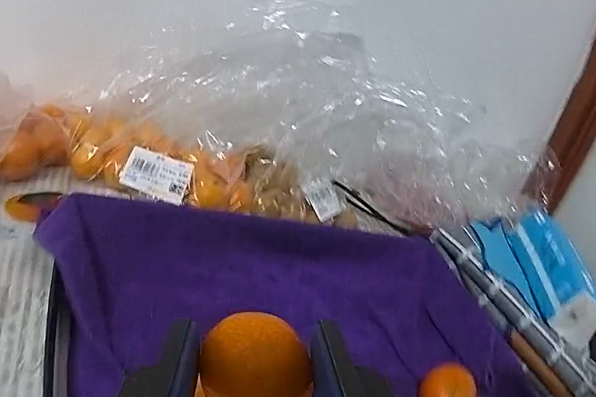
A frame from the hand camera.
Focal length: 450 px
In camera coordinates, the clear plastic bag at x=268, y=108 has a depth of 17.2 inches.
